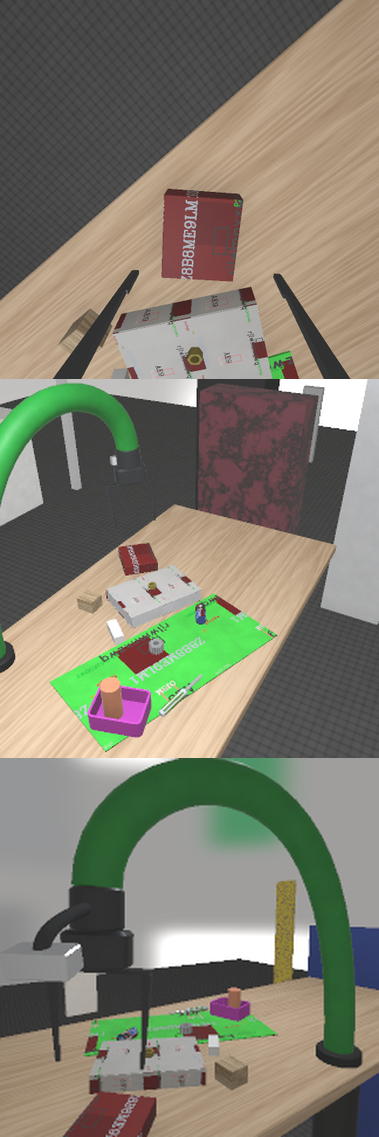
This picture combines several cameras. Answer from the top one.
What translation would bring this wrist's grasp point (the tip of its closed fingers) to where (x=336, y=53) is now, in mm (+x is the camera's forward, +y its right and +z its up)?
(56, 155, 223)

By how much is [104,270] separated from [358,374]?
0.47 metres

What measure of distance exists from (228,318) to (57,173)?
1.09 metres

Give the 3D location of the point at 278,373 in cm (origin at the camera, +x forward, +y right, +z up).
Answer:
(33.0, 15.4, -31.5)

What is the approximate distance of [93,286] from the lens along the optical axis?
1.021 ft

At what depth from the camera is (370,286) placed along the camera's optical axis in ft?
0.93

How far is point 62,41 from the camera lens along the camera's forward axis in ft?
3.00

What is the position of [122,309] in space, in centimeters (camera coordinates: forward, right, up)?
(31.8, -10.1, -18.5)

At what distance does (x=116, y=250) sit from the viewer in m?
0.29

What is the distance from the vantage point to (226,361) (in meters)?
0.29

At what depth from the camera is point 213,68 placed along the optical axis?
89.3 centimetres

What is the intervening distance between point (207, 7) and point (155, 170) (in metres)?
0.95

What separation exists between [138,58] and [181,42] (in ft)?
0.67

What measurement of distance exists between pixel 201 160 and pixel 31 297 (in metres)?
0.33

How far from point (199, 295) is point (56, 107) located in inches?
42.19

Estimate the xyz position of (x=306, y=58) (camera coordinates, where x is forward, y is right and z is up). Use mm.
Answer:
(218, 135, 150)

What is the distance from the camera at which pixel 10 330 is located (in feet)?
1.11

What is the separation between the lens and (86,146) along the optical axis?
1019mm

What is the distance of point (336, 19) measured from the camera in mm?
207
